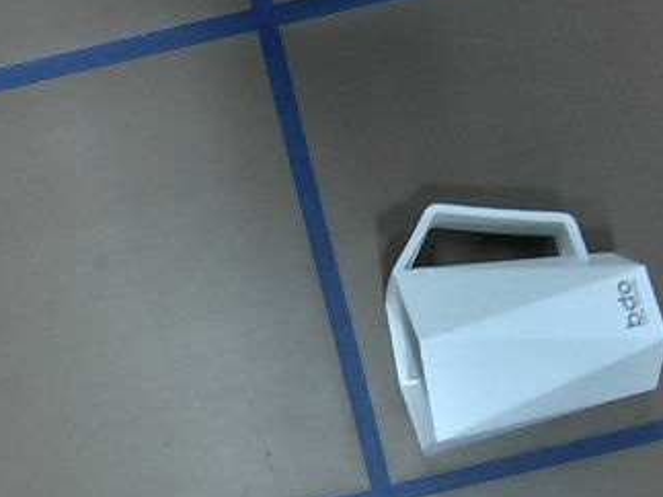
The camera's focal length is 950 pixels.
How far is it from the spot at pixel <606, 62> over to the spot at pixel <561, 409>?
1: 34.9 cm 2: 16.4 cm 3: 74.2 cm 4: 7.7 cm
2
Could you estimate how far the spot at pixel <397, 177> is from the camera?
1: 45.0 cm 2: 22.3 cm
1
How far into the scene is the spot at pixel <107, 489>, counting from the camera?
1: 145.3 cm 2: 81.7 cm 3: 258.3 cm 4: 46.0 cm
4
depth of the spot at pixel <185, 226>
1: 44.8 cm 2: 26.5 cm
1
How far is the spot at pixel <606, 62> from me, looking through this camera?
1: 21.6 cm 2: 45.0 cm
2
Estimate how far the spot at pixel <397, 177> lies from the spot at pixel <185, 226> in the physical scene.
1: 20.2 cm 2: 10.2 cm
2
